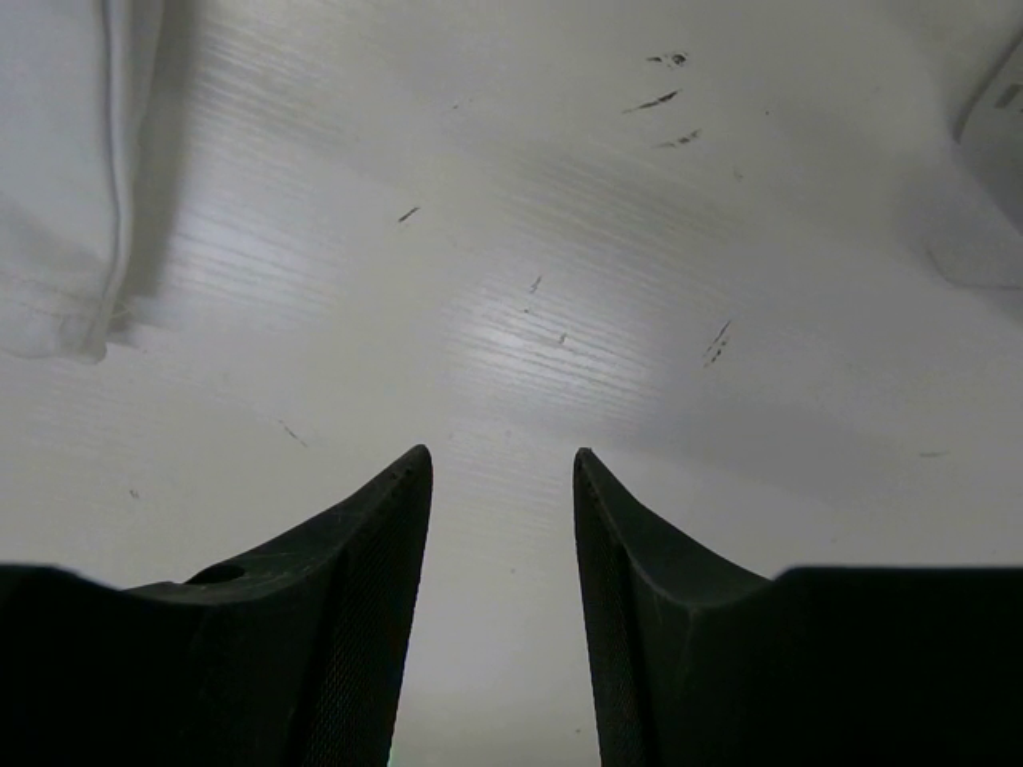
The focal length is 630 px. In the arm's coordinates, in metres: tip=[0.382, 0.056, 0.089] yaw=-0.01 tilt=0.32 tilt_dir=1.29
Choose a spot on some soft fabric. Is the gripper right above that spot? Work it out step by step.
Soft fabric: pixel (75, 56)
Going straight down, the gripper lands at: (490, 315)
Offset right in the image: about -0.106 m
Offset up in the image: about 0.080 m
Image right, in the arm's axes = (cos(yaw), sin(yaw)) = (cos(-0.01), sin(-0.01)) = (1.000, -0.010)
Image up, in the arm's axes = (-sin(yaw), cos(yaw)) = (0.010, 1.000)
Move = offset right * image right + offset up * image up = -0.106 * (1.000, -0.010) + 0.080 * (0.010, 1.000) = (-0.105, 0.081) m
Goal = tip + move = (0.382, 0.056) + (-0.105, 0.081) = (0.277, 0.137) m
Distance to move = sqrt((-0.105)^2 + 0.081^2) = 0.133 m
Lined up (within 0.02 m)? 0.133 >= 0.02, so no
